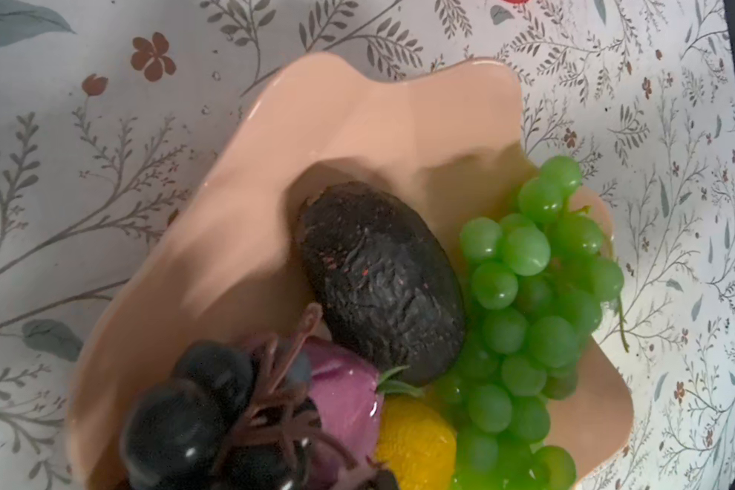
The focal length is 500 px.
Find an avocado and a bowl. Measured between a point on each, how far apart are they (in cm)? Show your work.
Avocado: pixel (380, 274), depth ≈ 17.6 cm
Bowl: pixel (425, 137), depth ≈ 22.0 cm
Offset across the image ≈ 5.5 cm
Depth offset = 22.0 - 17.6 = 4.4 cm
Straight-line distance = √(offset across the image² + depth offset²) = √(5.5² + 4.4²) = 7.0 cm
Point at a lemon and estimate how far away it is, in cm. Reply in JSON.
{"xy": [415, 450], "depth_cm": 19.3}
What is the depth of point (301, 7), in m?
0.228
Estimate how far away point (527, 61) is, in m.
0.328
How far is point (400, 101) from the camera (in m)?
0.200
